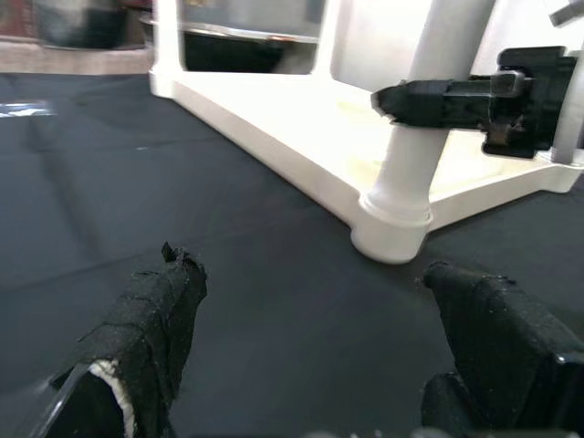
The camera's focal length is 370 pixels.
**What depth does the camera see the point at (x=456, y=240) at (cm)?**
29.5 centimeters

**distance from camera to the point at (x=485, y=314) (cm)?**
7.9 centimeters

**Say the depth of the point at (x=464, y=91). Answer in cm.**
19.2 centimeters

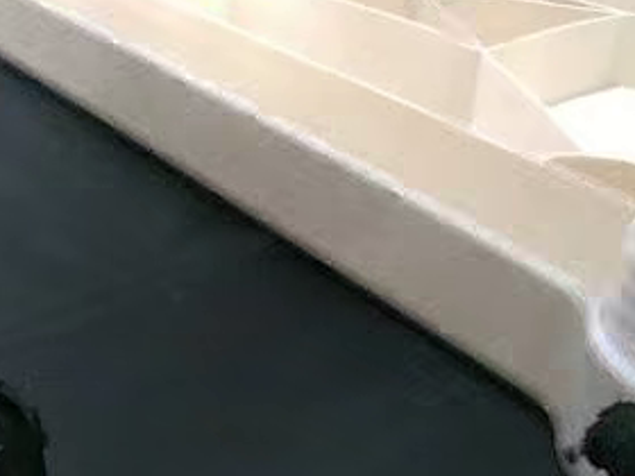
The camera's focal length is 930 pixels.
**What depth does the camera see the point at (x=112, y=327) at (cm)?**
23.5 centimeters

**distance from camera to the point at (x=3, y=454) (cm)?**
8.8 centimeters

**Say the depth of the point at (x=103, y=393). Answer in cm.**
21.2 centimeters

